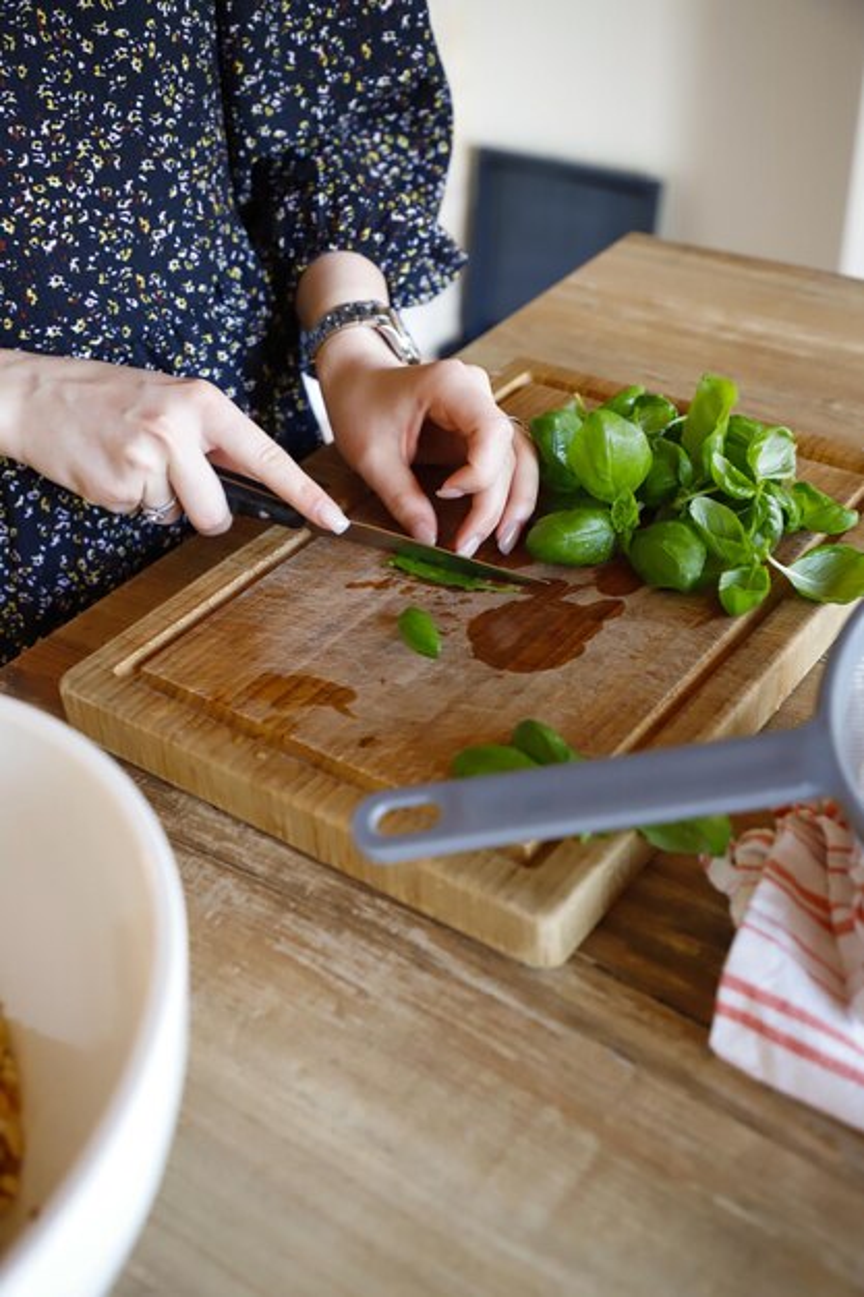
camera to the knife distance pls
about 41.0 inches
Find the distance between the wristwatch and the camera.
about 45.8 inches
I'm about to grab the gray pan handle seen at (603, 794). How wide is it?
about 1.0 inches
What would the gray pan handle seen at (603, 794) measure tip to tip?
about 7.0 inches
